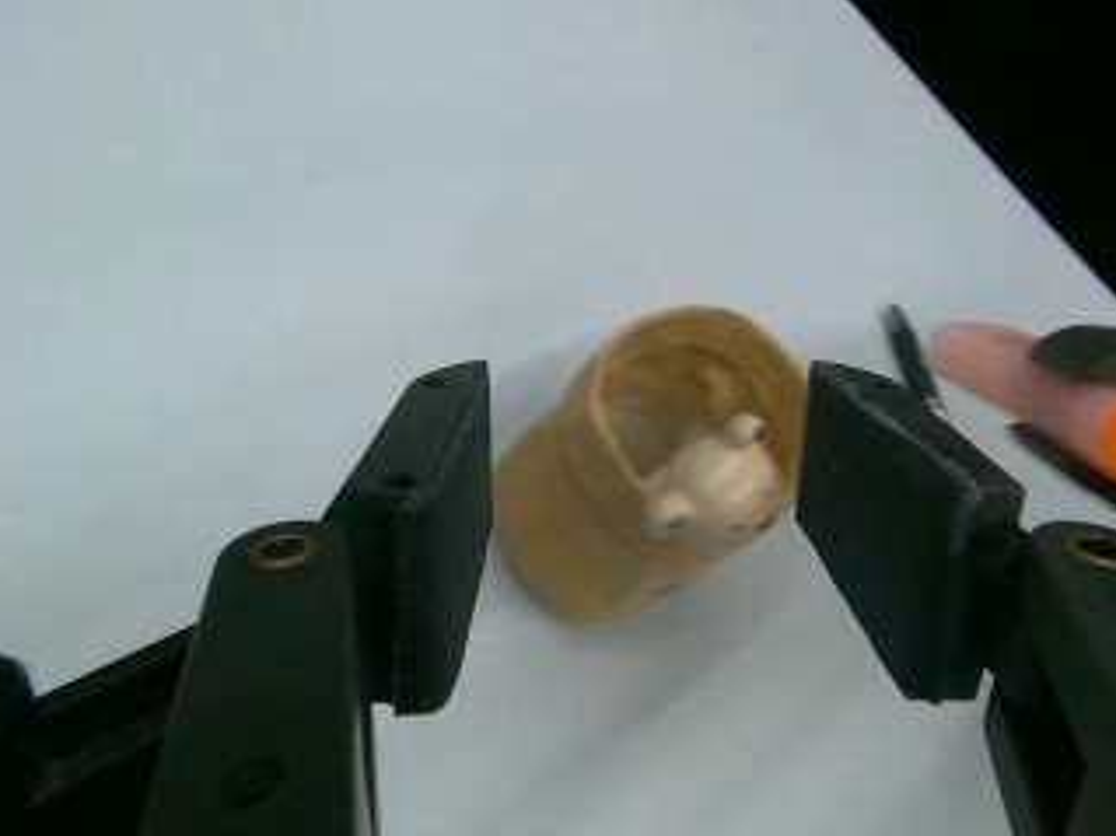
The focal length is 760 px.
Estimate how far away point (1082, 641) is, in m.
0.062
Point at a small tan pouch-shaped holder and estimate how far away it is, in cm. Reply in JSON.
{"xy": [645, 494], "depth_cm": 18.4}
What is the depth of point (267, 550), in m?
0.070
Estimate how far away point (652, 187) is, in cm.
36.1
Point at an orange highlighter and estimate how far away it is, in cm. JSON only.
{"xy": [1100, 390], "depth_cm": 14.5}
